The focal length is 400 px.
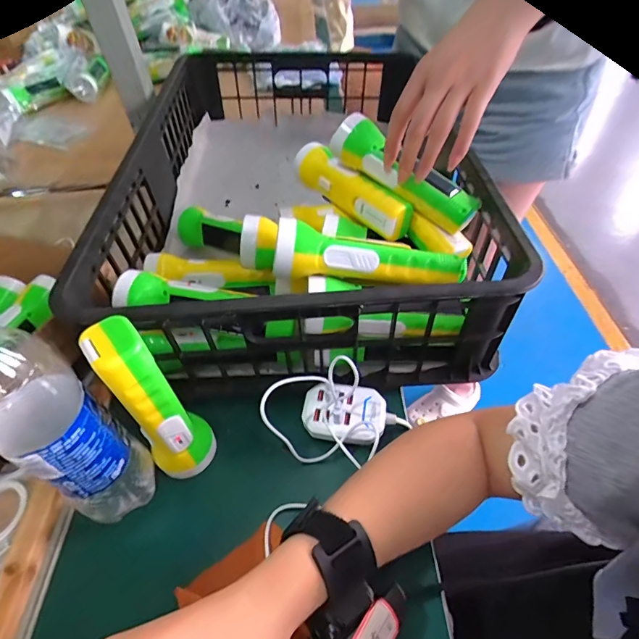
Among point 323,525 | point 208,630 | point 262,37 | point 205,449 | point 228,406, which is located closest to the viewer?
point 208,630

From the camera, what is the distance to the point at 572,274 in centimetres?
187.6

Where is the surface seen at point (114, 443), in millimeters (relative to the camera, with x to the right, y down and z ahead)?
(-148, 89, 290)

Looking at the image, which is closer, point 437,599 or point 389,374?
point 437,599

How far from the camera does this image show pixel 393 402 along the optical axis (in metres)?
0.41

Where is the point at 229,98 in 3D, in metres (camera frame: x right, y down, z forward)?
(-0.166, -0.408, 0.743)

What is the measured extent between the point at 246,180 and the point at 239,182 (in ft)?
0.04

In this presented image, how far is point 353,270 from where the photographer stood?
352 millimetres

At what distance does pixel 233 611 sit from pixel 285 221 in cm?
27.3

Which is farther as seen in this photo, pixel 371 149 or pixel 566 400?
pixel 371 149

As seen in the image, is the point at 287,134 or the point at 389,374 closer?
the point at 389,374

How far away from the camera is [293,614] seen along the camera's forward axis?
20.4 cm

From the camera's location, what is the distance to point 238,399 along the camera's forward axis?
403 millimetres

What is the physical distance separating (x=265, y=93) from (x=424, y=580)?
765 mm

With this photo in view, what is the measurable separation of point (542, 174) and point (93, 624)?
2.727 feet

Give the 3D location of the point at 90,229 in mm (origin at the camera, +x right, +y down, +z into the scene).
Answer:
(-214, -85, 378)

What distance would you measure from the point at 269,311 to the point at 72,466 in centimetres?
17.0

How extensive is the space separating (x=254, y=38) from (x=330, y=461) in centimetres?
119.9

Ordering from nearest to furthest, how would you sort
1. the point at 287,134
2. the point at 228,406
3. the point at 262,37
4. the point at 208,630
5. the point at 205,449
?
the point at 208,630 → the point at 205,449 → the point at 228,406 → the point at 287,134 → the point at 262,37

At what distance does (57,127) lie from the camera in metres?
0.89

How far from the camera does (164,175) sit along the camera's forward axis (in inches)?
22.16

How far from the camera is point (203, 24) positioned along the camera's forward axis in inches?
45.88

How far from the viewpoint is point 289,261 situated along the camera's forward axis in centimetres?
33.8
